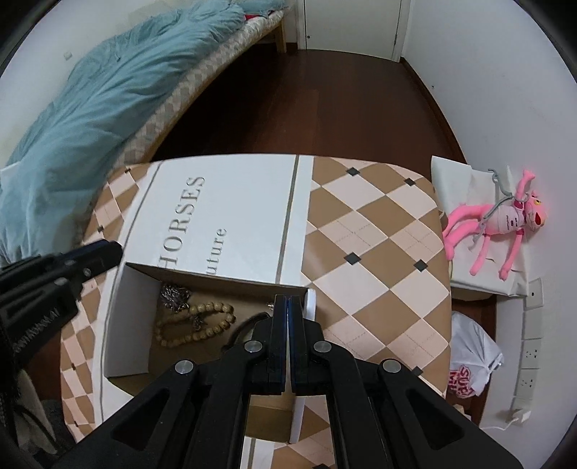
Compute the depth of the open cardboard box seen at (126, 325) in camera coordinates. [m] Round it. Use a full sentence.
From the lens, the open cardboard box seen at (126, 325) is about 0.17 meters away.

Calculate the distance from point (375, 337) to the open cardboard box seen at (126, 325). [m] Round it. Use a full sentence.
The Euclidean distance from point (375, 337) to the open cardboard box seen at (126, 325) measures 0.25 meters.

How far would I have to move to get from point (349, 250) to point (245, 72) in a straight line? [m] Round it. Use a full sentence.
In the real scene, point (349, 250) and point (245, 72) are separated by 1.68 meters, point to point.

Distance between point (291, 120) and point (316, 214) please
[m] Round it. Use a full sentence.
The distance from point (291, 120) to point (316, 214) is 0.92 meters.

